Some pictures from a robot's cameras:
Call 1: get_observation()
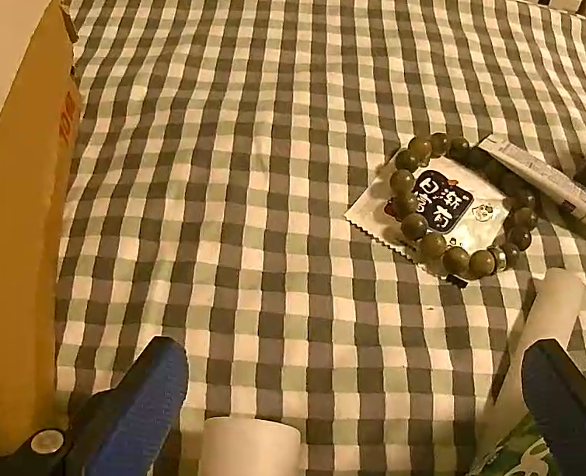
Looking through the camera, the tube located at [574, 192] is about 8 inches away.
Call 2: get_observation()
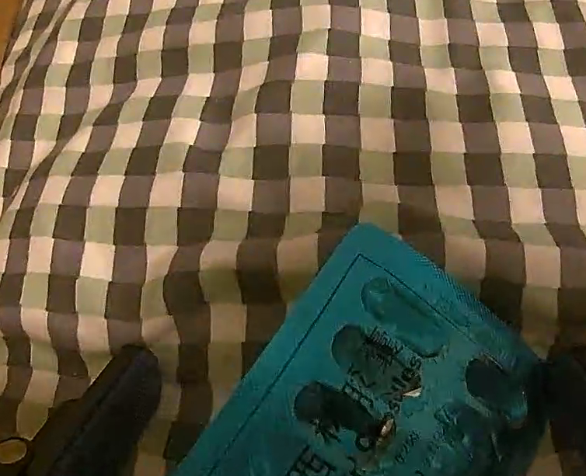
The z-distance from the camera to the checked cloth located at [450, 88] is 5 inches.
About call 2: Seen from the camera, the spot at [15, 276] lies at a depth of 5 inches.
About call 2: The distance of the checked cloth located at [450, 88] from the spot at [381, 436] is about 4 inches.
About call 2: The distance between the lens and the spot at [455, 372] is 3 inches.
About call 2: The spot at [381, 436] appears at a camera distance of 3 inches.
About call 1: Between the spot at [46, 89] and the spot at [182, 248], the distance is 3 inches.
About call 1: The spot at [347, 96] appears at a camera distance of 10 inches.
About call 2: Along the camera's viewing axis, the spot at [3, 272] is 5 inches out.
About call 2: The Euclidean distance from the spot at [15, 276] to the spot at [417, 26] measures 5 inches.
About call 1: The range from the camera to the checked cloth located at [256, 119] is 9 inches.
